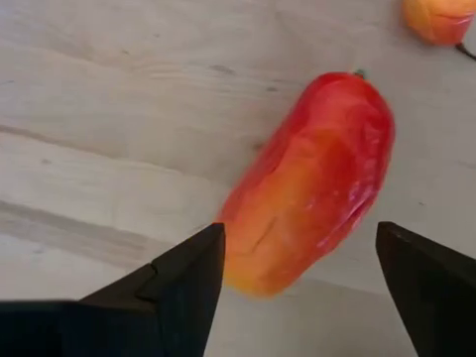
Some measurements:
[INFO] the tiny orange fruit @ (440, 20) lateral side vs the fingertips: Right.
[INFO] pre-approach end effector alignment for the elongated red-orange fruit @ (309, 182): Right by 0.7 centimetres, up by 0.6 centimetres.
[INFO] the elongated red-orange fruit @ (309, 182) depth estimate: 13.7 centimetres.
[INFO] the tiny orange fruit @ (440, 20) vert. offset from the tool axis, wrist cam: Up by 7.3 centimetres.
[INFO] approach-axis distance from the gripper tips to the tiny orange fruit @ (440, 20): 6.6 centimetres.
